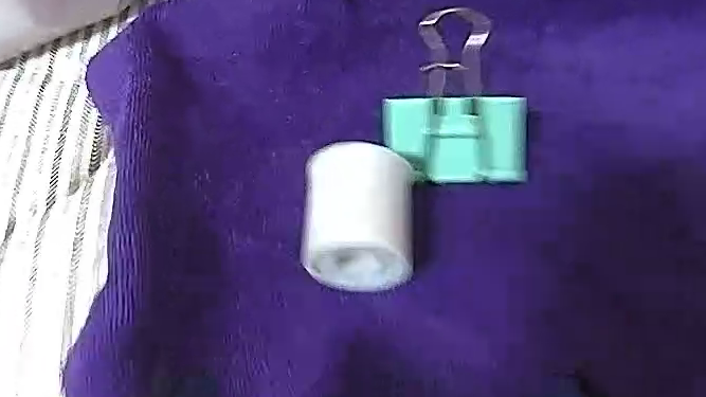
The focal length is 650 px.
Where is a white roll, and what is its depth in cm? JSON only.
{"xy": [356, 246], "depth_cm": 16.9}
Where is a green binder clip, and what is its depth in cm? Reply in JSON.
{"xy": [468, 136], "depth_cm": 20.1}
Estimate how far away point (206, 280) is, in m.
0.183
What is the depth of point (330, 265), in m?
0.177
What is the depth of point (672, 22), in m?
0.236
